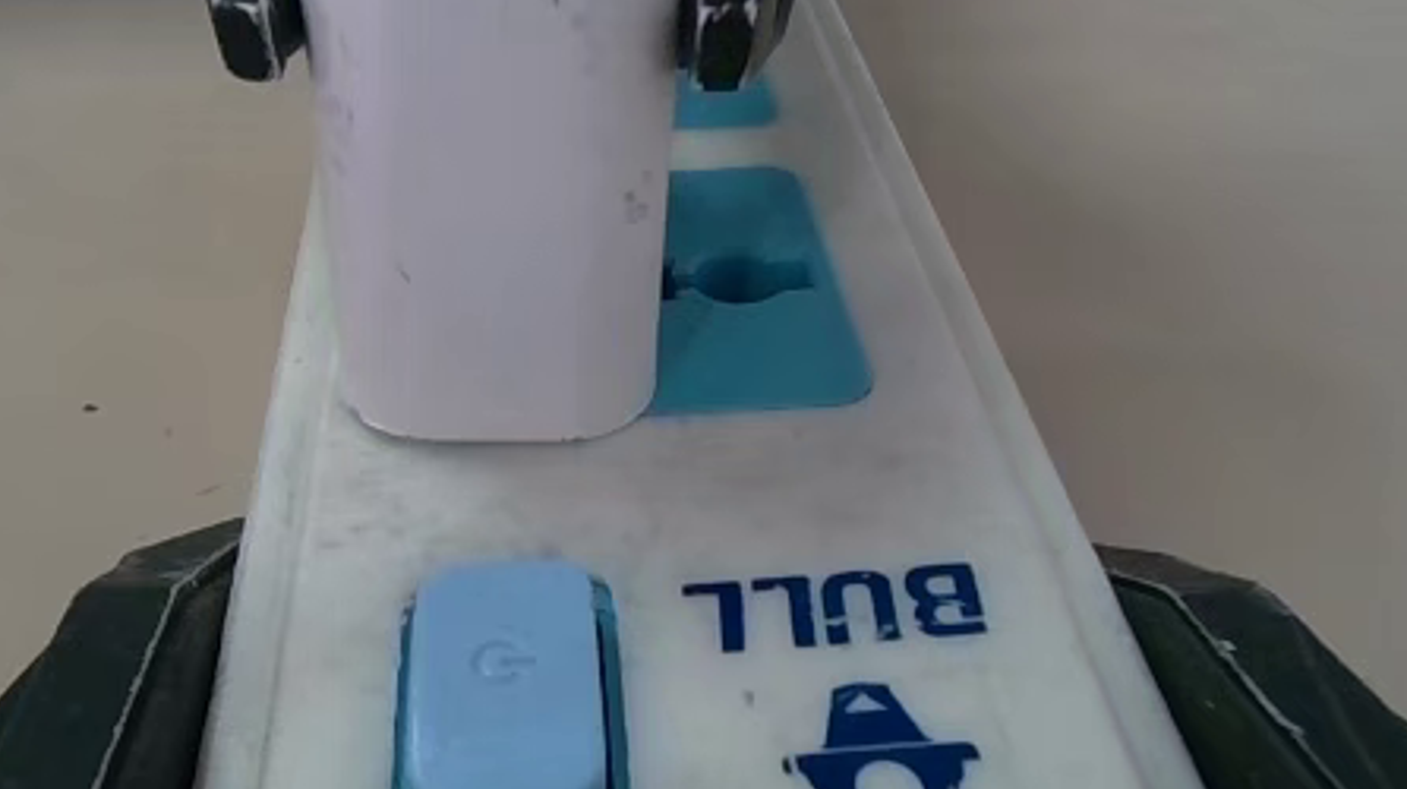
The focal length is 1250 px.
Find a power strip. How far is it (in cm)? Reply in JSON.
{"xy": [768, 730], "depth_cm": 7.1}
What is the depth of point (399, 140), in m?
0.075
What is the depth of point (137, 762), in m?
0.067
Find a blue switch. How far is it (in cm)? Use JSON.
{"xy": [496, 711], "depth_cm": 6.9}
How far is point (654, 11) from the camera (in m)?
0.073
